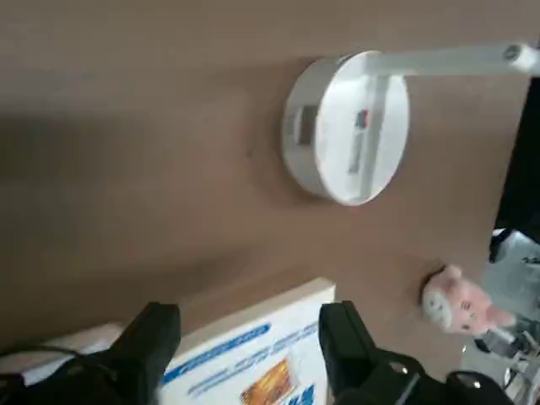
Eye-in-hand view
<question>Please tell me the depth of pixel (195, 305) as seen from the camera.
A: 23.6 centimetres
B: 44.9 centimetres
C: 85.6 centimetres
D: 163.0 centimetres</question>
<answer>A</answer>
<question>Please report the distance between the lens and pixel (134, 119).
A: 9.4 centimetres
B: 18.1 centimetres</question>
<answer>B</answer>
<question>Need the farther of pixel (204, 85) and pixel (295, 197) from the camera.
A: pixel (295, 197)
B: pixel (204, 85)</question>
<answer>A</answer>
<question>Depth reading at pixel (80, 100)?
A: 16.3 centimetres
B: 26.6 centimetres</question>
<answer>A</answer>
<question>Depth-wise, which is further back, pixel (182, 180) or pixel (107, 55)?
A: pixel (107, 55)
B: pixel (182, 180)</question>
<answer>B</answer>
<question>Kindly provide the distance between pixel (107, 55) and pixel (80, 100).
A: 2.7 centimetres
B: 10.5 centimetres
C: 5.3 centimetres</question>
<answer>A</answer>
